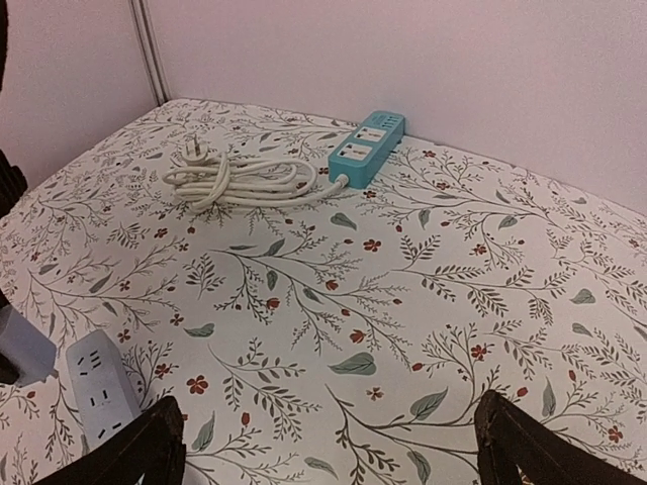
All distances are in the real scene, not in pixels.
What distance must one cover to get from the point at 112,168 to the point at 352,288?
1.517 feet

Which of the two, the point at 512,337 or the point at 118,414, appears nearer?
the point at 118,414

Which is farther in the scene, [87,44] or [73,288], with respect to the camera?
[87,44]

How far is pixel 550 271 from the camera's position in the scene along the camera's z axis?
0.29m

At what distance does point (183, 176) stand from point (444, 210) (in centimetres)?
34.3

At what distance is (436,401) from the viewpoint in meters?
0.22

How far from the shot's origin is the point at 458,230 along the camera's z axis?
0.34m

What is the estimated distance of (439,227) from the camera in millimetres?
341

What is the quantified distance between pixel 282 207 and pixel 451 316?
211 millimetres

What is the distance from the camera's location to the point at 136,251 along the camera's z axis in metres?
0.35

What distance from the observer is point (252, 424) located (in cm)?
21.3

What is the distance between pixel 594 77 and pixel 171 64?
0.79 m

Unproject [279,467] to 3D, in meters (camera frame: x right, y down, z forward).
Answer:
(-0.030, 0.148, 0.191)

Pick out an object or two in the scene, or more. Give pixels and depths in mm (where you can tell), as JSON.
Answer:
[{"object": "coiled white cable", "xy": [238, 180]}, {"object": "teal power strip", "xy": [366, 141], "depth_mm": 417}]

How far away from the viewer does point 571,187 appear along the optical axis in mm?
382

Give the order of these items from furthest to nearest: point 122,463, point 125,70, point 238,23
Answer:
point 125,70, point 238,23, point 122,463

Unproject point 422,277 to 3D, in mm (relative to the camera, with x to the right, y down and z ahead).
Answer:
(86, 33, 298)

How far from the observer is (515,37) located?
0.32 metres
